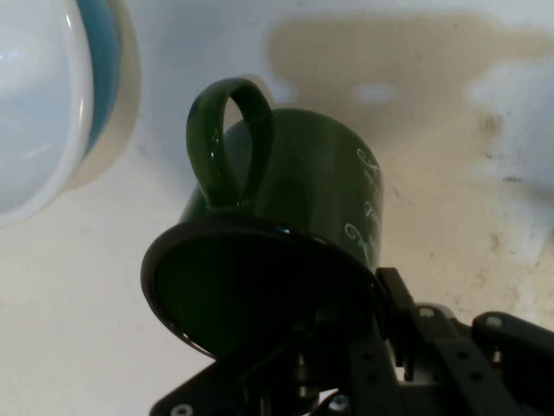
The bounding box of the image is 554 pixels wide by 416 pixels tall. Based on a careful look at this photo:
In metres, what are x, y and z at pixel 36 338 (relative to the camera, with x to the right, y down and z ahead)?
(-0.161, 0.088, 0.354)

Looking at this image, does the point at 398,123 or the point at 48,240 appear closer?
the point at 398,123

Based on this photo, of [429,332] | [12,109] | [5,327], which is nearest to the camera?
[429,332]

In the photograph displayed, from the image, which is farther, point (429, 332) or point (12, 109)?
point (12, 109)

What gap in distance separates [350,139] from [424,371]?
0.321 feet

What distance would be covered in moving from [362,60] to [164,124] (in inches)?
4.12

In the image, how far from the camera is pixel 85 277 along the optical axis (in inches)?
12.66

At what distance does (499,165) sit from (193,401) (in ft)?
0.587

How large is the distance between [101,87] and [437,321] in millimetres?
190

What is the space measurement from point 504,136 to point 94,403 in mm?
309

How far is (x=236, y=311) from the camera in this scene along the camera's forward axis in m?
0.207

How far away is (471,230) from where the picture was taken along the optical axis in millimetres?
247

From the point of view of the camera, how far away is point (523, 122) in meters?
0.223

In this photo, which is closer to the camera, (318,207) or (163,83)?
(318,207)

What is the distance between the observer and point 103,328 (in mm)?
334

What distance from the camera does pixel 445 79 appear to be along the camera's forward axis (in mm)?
225

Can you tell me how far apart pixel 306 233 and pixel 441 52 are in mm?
124

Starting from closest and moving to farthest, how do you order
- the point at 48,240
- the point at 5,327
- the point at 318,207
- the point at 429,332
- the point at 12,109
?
the point at 429,332 < the point at 318,207 < the point at 12,109 < the point at 48,240 < the point at 5,327

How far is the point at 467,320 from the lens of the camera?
0.871 ft

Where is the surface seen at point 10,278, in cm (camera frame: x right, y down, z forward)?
(-17.0, 4.6, 33.8)

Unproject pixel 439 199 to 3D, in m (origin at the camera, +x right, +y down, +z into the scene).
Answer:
(0.076, -0.004, 0.246)

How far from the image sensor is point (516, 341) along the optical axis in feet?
0.427

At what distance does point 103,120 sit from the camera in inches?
10.43
